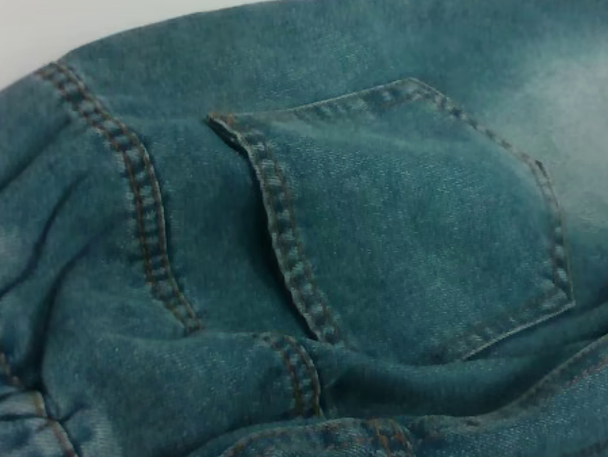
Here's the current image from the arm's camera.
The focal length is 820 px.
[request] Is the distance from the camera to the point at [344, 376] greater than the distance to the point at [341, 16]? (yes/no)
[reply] no
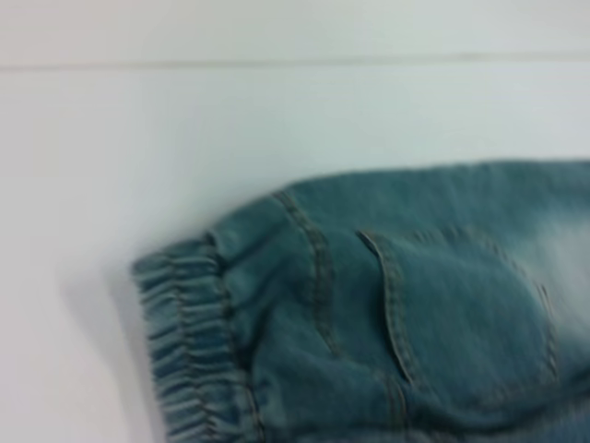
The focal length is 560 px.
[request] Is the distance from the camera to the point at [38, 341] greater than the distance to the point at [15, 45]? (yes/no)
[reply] no
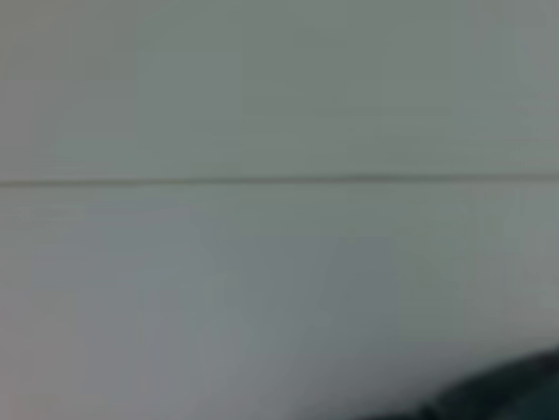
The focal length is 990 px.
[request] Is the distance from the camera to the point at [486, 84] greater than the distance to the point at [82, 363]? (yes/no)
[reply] yes
